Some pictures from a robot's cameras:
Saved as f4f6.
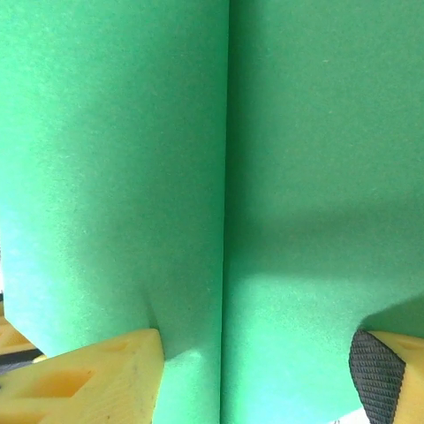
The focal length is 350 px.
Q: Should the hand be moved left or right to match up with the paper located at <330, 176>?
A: Hmm, right.
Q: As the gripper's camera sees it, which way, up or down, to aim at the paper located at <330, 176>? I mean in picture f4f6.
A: Looks like up.
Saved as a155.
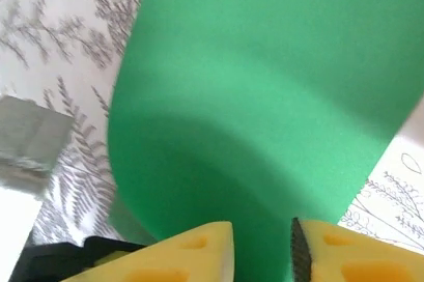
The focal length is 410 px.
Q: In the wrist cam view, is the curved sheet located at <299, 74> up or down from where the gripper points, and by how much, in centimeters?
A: Go 2.1 cm up.
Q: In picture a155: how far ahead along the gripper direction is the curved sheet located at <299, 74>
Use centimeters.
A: 4.6 cm ahead.
